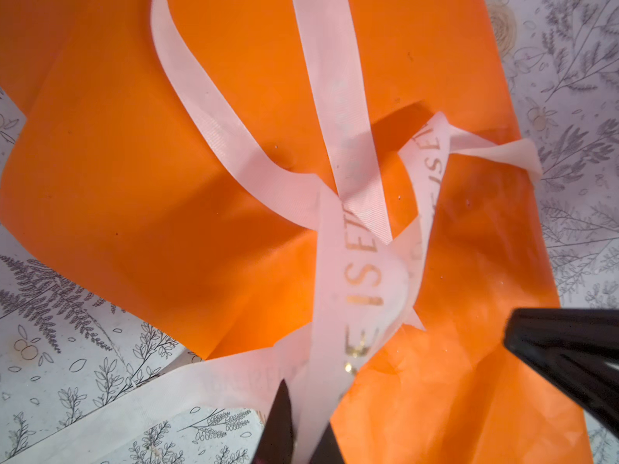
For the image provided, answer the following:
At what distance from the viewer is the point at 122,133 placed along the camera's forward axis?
0.369 feet

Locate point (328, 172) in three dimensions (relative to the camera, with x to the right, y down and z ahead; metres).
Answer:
(0.009, -0.029, 0.138)

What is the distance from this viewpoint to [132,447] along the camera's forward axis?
153 mm

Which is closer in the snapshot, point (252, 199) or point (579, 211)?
point (252, 199)

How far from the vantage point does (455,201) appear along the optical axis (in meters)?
0.152

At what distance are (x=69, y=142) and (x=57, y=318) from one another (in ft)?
0.339

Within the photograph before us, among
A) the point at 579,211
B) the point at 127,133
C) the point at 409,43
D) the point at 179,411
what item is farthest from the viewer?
the point at 579,211

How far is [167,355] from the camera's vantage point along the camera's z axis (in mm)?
157

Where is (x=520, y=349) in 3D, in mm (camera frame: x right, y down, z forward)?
(85, 44, 106)

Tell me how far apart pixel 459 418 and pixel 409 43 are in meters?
0.193

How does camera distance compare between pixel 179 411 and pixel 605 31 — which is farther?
pixel 605 31

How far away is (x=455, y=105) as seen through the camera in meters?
0.145

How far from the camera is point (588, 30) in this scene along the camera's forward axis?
0.678 ft

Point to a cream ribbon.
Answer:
[356, 256]

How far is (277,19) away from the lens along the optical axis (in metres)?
0.121

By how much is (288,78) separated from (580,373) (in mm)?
164

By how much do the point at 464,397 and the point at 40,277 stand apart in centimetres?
25.8

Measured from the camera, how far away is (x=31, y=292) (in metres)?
0.144
